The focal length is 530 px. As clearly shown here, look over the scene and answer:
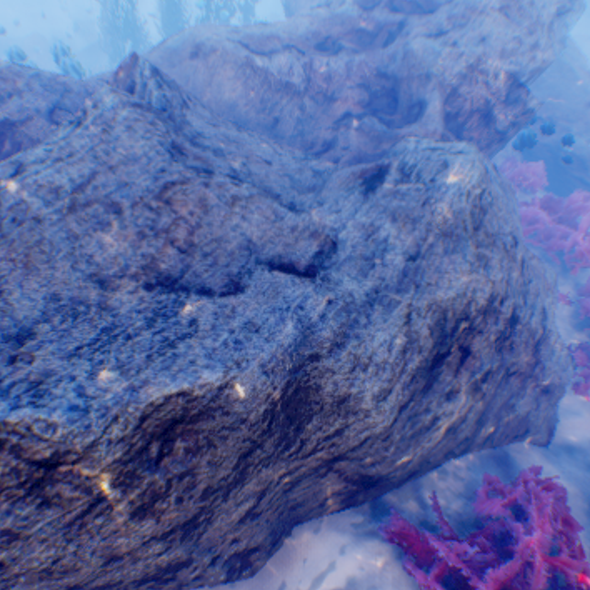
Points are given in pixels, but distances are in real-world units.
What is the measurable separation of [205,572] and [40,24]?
57631mm

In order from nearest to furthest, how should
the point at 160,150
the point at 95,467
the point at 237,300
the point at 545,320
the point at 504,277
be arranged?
the point at 95,467 < the point at 237,300 < the point at 160,150 < the point at 504,277 < the point at 545,320

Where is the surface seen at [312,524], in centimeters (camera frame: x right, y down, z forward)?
(17, 223, 501)

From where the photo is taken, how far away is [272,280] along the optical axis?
14.5 ft

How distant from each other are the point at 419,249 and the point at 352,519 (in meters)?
2.67

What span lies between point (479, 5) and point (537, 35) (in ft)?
3.98

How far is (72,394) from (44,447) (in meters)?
0.35

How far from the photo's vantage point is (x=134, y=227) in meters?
4.58

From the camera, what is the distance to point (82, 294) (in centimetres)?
406

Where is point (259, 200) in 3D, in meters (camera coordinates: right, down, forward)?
(-0.35, -0.89, 5.22)

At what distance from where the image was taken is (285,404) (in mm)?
4070

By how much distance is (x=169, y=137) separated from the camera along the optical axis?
551cm

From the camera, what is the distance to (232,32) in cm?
1060

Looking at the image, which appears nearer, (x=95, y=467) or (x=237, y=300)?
(x=95, y=467)

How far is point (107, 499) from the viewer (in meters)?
3.47

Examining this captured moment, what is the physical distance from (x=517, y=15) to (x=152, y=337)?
9338 mm

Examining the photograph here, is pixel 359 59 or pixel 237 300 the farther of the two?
pixel 359 59

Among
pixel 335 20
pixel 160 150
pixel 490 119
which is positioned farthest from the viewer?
pixel 335 20

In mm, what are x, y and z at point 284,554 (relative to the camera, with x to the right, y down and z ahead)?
(-105, 2457, 4857)

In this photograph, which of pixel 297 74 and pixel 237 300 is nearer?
pixel 237 300

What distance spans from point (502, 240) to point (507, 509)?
276cm

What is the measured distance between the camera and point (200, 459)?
12.3 feet

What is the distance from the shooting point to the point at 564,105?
549 inches
